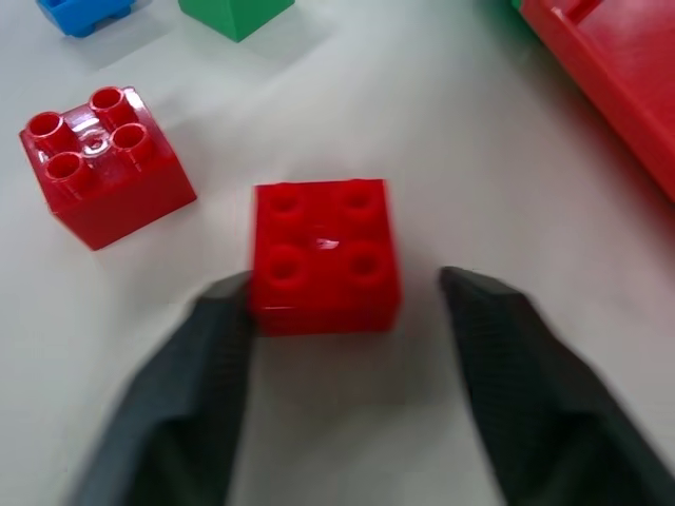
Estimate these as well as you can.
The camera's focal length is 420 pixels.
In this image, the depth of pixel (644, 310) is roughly 10.7 centimeters.
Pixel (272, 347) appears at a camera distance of 10.0 centimeters.
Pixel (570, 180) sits 12.6 centimeters from the camera.
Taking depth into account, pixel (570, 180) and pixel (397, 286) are 7.5 centimeters apart.
